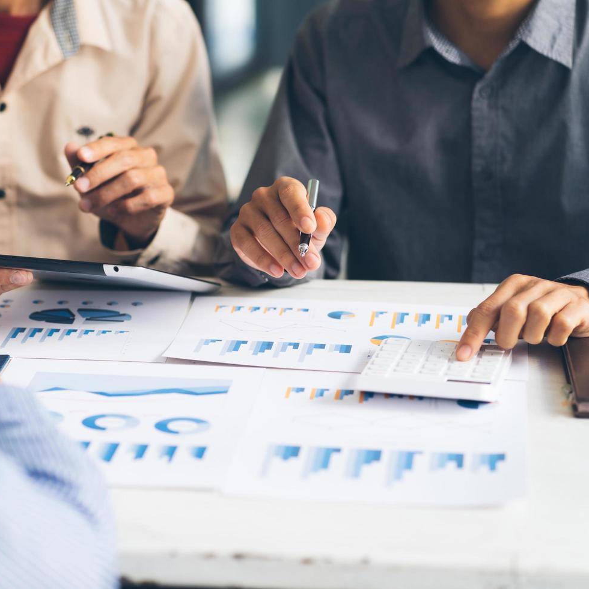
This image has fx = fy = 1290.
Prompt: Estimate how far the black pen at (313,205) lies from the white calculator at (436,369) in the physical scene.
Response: Approx. 0.7 feet.

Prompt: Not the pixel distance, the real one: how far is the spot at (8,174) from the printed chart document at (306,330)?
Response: Approx. 1.6 feet.

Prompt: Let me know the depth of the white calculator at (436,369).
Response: Approx. 3.3 feet.

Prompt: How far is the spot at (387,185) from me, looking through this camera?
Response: Approx. 4.6 feet.

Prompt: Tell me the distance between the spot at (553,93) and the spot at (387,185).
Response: Approx. 0.6 feet.

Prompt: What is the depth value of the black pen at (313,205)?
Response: Approx. 3.7 feet.

